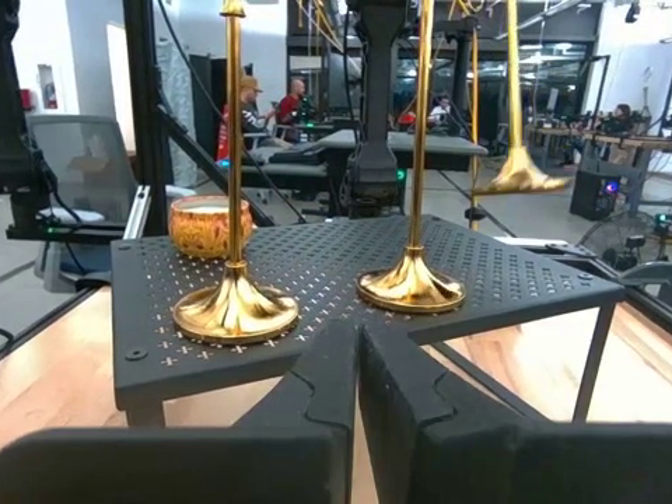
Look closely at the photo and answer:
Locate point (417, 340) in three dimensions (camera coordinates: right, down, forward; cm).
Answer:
(4.4, 4.8, 24.5)

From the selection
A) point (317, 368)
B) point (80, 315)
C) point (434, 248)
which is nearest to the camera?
point (317, 368)

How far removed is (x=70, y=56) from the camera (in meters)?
4.257

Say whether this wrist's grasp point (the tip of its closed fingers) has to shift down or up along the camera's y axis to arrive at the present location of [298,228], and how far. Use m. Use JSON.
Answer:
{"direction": "up", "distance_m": 0.041}

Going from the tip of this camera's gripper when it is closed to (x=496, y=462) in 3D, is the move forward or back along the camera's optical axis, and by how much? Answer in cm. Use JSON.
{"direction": "back", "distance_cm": 6.3}

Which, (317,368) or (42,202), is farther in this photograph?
(42,202)

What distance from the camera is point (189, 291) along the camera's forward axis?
0.273m

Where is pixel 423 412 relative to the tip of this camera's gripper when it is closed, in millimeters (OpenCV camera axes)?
(7, 4, -44)

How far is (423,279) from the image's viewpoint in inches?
10.86

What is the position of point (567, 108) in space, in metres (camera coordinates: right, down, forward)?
(2.497, -1.548, 5.010)

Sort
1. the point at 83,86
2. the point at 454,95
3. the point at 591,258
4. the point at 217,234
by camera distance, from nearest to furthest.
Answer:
the point at 217,234 < the point at 591,258 < the point at 454,95 < the point at 83,86

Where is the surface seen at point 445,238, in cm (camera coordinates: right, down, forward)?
(9.7, -1.2, 40.7)

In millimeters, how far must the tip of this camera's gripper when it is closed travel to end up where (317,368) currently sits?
37

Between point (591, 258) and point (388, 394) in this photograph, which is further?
point (591, 258)

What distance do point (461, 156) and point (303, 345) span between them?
3.555 feet

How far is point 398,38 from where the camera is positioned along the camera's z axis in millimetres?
686

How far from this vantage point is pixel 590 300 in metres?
0.305

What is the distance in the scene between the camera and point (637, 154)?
3.955 meters

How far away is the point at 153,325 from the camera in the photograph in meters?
0.231

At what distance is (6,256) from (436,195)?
3103 mm

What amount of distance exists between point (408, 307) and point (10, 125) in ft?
2.616

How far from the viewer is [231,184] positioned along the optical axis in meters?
0.220

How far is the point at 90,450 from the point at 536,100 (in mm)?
5789

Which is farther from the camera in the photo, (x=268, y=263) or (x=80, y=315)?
(x=80, y=315)

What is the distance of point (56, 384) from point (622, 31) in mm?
5722

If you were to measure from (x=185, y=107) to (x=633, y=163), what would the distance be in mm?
4426

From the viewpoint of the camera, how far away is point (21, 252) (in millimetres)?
3031
